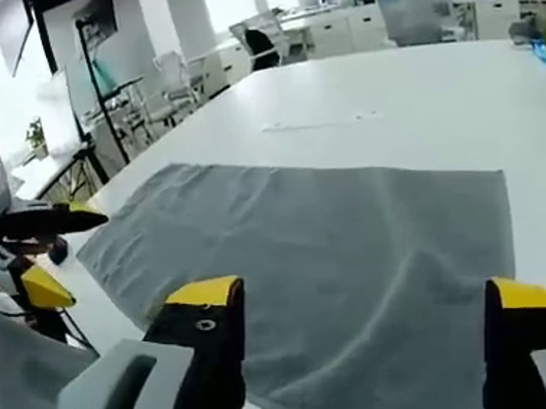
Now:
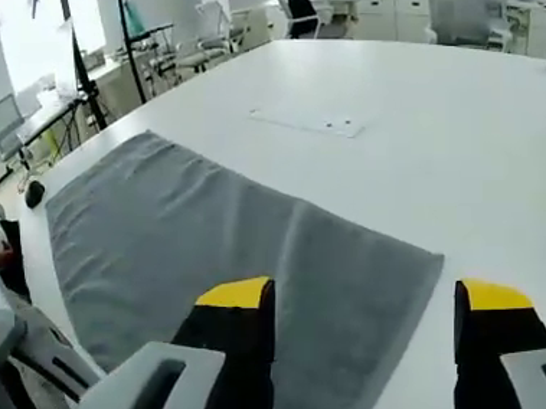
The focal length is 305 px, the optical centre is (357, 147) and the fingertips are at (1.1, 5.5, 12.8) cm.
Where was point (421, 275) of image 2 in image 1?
[493, 187]
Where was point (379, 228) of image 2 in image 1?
[444, 168]
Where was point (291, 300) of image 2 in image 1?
[411, 229]
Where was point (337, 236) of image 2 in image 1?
[419, 181]
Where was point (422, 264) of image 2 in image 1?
[490, 180]
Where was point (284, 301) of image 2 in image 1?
[406, 233]
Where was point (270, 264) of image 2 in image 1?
[376, 214]
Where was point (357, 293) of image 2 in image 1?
[457, 209]
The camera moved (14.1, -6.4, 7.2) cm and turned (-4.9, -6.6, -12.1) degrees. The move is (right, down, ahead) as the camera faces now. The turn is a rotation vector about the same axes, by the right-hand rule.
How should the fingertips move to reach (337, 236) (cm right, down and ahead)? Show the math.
Same point in image 1: (419, 181)
Lens distortion: small
Without the rotation = (419, 181) rotated by (4.9, 6.6, 12.1) degrees = (450, 172)
Disparity in x = 450 − 337 = 113 px
Pixels from centre = 450 − 357 = 93 px
Depth = (focal length × move right − pixels from centre × move ahead) / disparity = (305 × 14.1 − 93 × 7.2) / 113 = (4300.5 − 669.6) / 113 = 3630.9 / 113 = 32.1 cm
Right of the camera ≈ -2.1 cm
Down from the camera ≈ 9.8 cm
Offset = (right, down, depth) − fingertips = (-2.1, 9.8, 32.1) − (1.1, 5.5, 12.8) = (-3.2, 4.3, 19.3) cm
Would closing now pinch that exact spot? no
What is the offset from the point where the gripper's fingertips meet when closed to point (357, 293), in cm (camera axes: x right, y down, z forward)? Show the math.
Same point in image 1: (457, 209)
Lens distortion: large, but it mostly cancels out here
Without the rotation = (457, 209) rotated by (4.9, 6.6, 12.1) degrees = (482, 208)
Disparity in x = 482 − 357 = 125 px
Pixels from centre = 482 − 357 = 125 px
Depth = (focal length × move right − pixels from centre × move ahead) / disparity = (305 × 14.1 − 125 × 7.2) / 125 = (4300.5 − 900) / 125 = 3400.5 / 125 = 27.2 cm
Right of the camera ≈ 0.1 cm
Down from the camera ≈ 14.2 cm
Offset = (right, down, depth) − fingertips = (0.1, 14.2, 27.2) − (1.1, 5.5, 12.8) = (-1.0, 8.7, 14.4) cm
Would closing now pinch that exact spot? no
